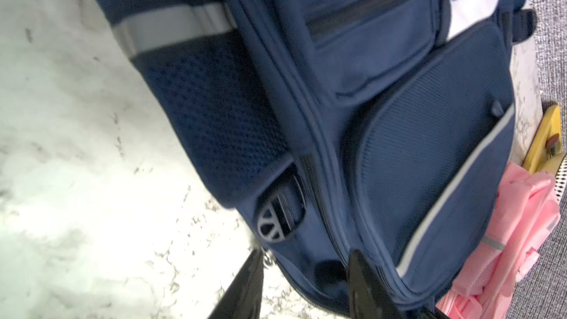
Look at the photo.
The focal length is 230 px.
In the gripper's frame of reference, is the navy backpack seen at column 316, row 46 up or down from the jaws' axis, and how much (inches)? Move the gripper 2.9 inches up.
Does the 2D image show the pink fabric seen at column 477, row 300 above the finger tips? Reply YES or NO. NO.
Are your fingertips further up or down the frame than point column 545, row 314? The fingertips are further up in the frame.
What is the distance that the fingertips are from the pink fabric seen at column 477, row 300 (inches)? roughly 15.1 inches
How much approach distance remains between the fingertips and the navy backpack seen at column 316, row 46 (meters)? About 0.034 meters along the axis.
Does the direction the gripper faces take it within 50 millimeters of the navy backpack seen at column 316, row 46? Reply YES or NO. NO
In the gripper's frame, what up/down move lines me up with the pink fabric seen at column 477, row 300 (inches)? You'd move 10.3 inches down.
